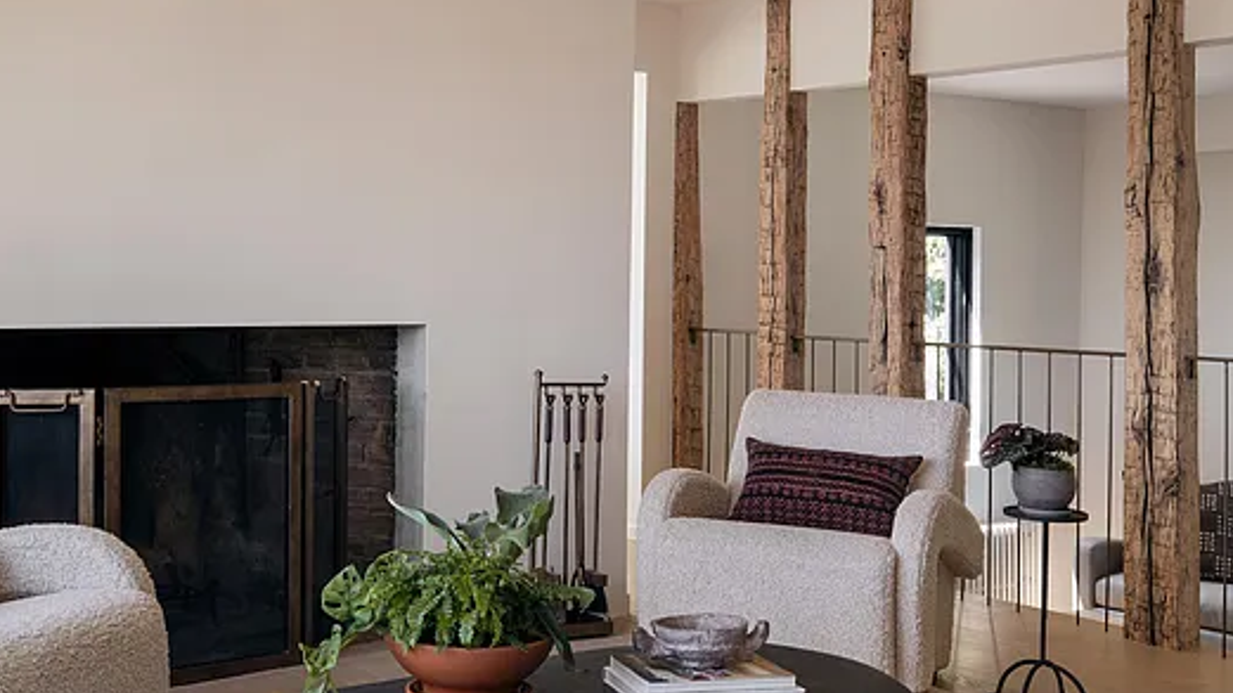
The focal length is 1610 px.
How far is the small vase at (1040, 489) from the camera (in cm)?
471.1
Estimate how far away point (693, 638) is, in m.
3.07
